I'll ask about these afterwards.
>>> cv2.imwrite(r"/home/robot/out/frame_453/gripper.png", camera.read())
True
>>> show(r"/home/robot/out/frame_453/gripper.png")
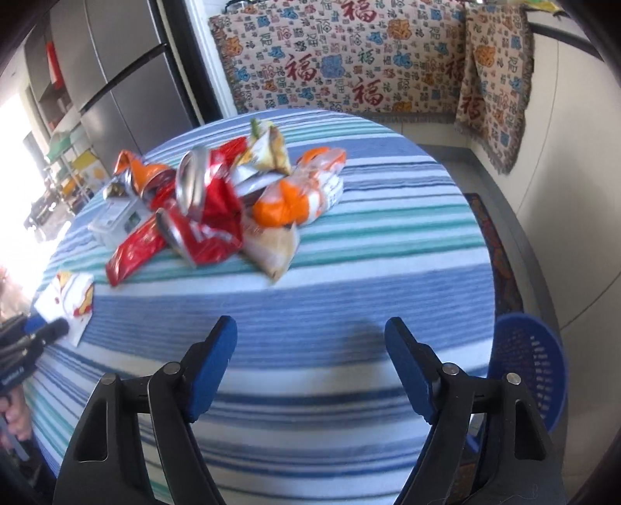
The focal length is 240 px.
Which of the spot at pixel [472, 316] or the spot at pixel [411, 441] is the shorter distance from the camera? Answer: The spot at pixel [411, 441]
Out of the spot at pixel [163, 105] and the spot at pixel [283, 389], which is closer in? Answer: The spot at pixel [283, 389]
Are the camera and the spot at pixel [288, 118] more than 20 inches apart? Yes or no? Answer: No
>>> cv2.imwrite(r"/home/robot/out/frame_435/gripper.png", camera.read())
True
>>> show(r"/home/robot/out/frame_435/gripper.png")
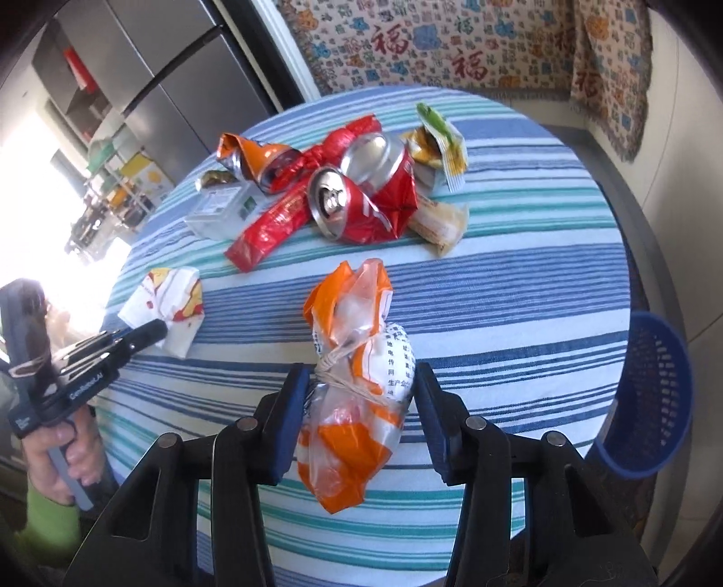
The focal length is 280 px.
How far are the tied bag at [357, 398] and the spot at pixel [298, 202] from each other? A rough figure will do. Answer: About 7 inches
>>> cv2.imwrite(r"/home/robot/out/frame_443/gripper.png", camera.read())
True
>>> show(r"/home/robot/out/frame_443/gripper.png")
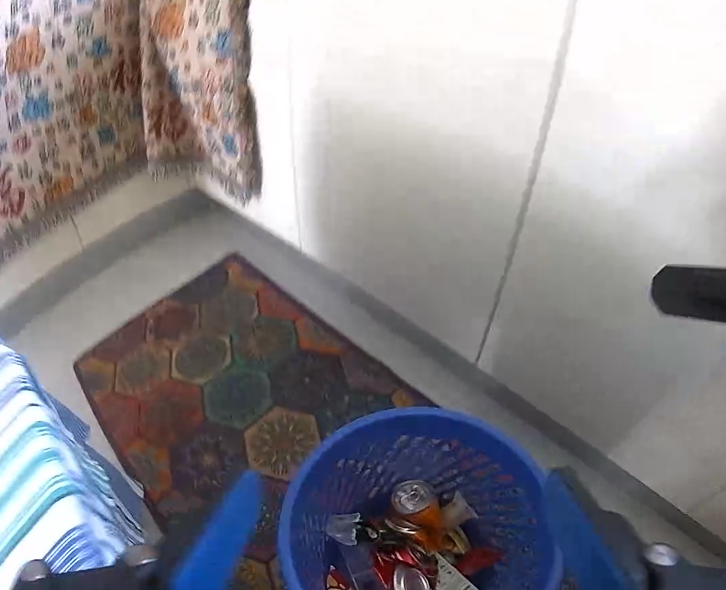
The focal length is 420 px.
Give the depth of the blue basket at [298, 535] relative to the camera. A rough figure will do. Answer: About 13 inches
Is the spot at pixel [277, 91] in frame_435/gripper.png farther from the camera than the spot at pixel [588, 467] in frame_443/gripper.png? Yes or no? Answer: Yes
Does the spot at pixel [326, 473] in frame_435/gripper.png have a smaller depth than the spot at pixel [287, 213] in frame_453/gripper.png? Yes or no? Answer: Yes
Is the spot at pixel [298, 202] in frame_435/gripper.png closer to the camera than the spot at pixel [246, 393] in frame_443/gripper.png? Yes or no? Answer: Yes
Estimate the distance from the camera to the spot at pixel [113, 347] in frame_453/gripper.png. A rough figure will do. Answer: About 6 inches
